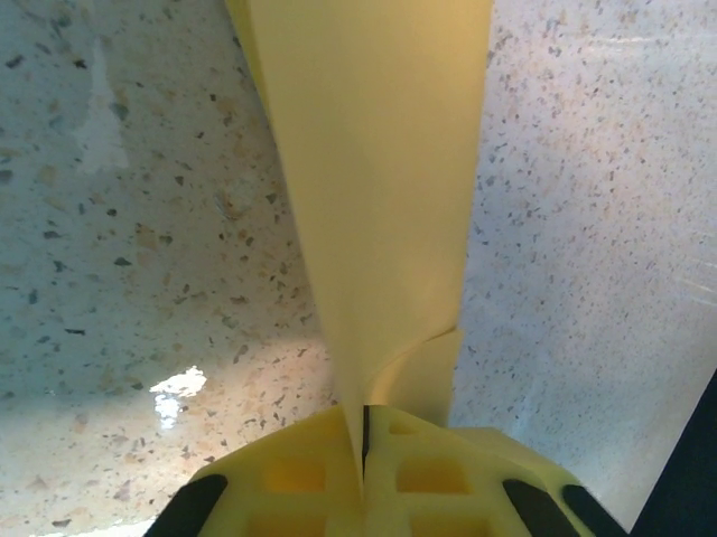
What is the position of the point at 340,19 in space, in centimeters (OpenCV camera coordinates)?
(-0.4, -5.0, 8.8)

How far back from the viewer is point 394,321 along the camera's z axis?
0.129 meters

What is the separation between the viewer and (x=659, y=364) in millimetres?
349

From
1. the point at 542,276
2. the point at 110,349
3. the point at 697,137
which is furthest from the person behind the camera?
the point at 697,137

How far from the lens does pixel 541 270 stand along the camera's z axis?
17.7cm

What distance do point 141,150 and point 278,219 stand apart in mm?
31

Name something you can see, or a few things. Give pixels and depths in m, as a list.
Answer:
- speckled off-white tabletop (123,225): 0.078 m

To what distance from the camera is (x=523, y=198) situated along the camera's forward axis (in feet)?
0.498

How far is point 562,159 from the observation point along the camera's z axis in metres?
0.158

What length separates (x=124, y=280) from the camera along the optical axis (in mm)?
81

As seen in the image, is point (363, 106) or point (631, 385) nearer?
point (363, 106)

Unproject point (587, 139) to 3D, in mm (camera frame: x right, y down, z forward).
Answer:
(87, -49, 164)

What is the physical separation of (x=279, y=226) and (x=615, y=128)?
0.494 ft

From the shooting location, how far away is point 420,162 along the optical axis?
114 millimetres

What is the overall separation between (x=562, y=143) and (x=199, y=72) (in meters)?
0.128

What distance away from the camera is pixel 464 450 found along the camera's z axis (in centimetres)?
7.0

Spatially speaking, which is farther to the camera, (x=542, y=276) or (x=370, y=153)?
(x=542, y=276)

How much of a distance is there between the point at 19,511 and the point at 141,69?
0.087 m
